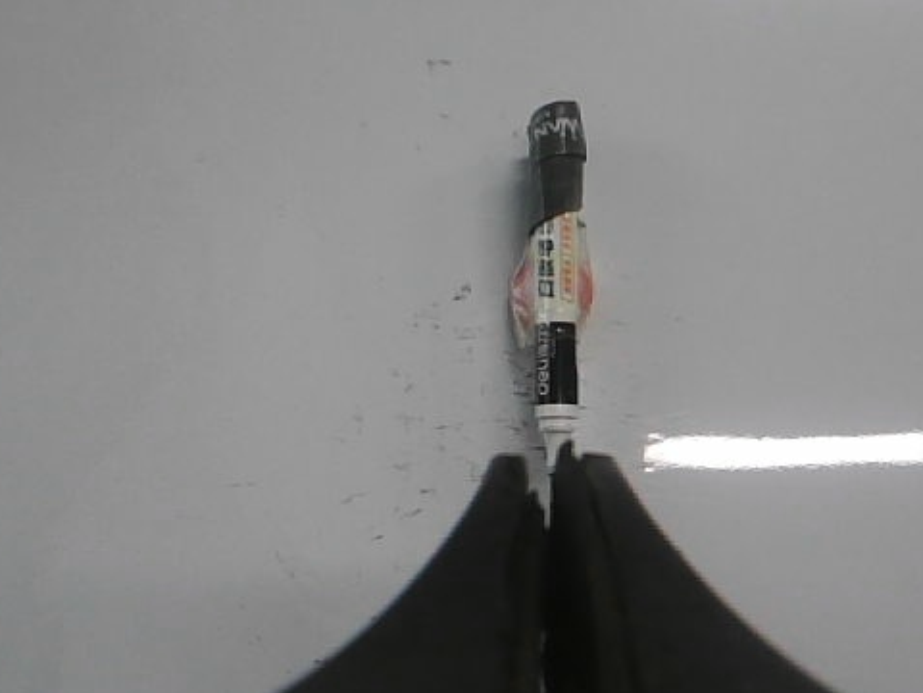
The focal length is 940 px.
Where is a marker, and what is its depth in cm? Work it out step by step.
Position in the image: (552, 283)
Endpoints: (551, 102), (551, 466)
Size in pixels = 466 - 102 = 364 px
True size ≈ 12.6 cm
Distance = focal length * true size / size in pixels = 940 * 12.6 / 364 = 32.5 cm
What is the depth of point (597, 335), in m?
0.34
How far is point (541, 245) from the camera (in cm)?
31.5
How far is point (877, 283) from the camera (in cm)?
34.7
